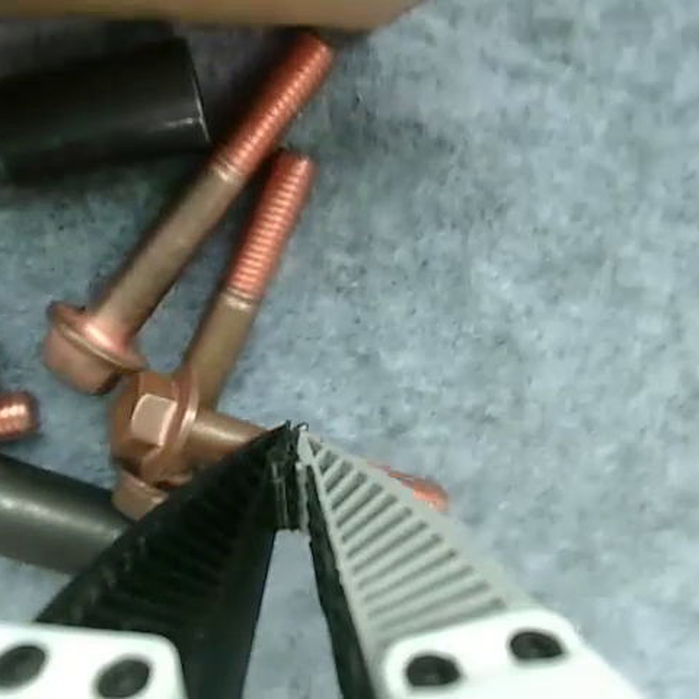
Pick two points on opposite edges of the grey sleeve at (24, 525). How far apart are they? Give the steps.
Real span ≈ 1.8 cm
Edges: (14, 560), (42, 469)
Span in the image = √((42 - 14)² + (560 - 469)²) = 95 px
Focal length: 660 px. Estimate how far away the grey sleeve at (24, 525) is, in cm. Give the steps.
Distance from the camera = focal length · real span / span in the image = 660 · 1.8 / 95 = 12.5 cm
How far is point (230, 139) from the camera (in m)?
0.118
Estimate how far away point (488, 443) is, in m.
0.149
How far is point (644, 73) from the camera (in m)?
0.131
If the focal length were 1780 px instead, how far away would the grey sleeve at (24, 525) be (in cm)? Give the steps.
Distance from the camera = focal length · real span / span in the image = 1780 · 1.8 / 95 = 33.7 cm
